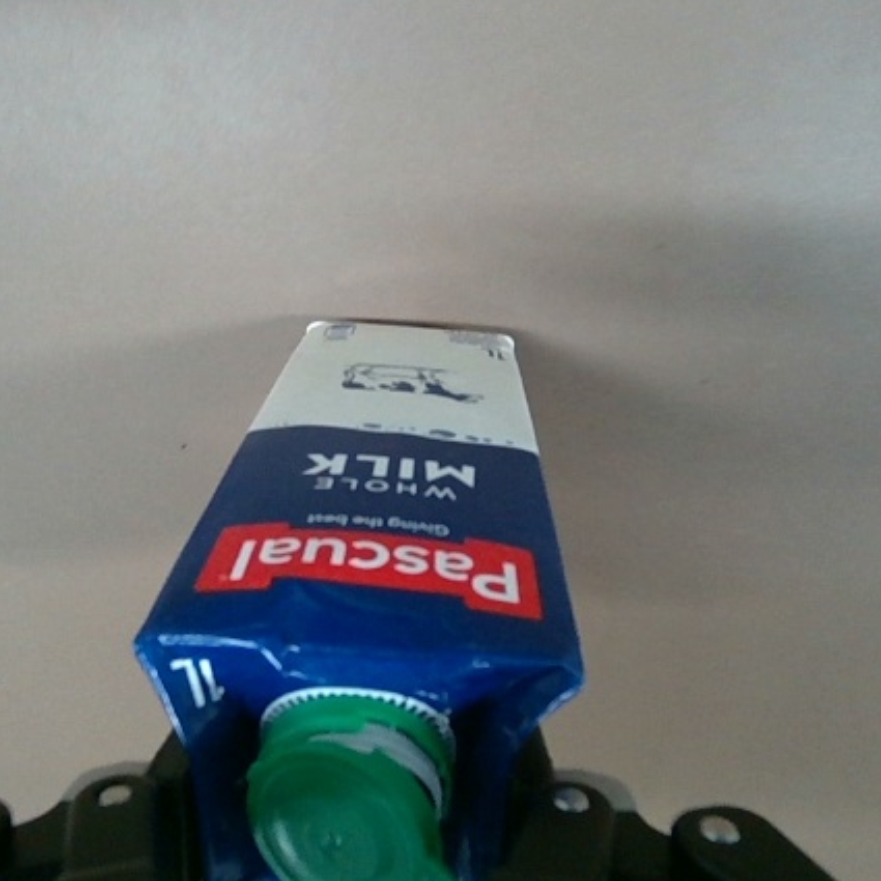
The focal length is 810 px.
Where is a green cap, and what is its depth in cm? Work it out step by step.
Pixel: (355, 826)
Endpoints: (247, 814), (444, 814)
Apparent size = 444 - 247 = 197 px
True size ≈ 3.0 cm
Distance = focal length * true size / apparent size = 810 * 3.0 / 197 = 12.3 cm
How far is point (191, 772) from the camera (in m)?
0.126
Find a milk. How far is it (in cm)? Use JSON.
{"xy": [396, 540], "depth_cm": 14.8}
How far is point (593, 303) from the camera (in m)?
0.317
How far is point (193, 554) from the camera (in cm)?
14.2
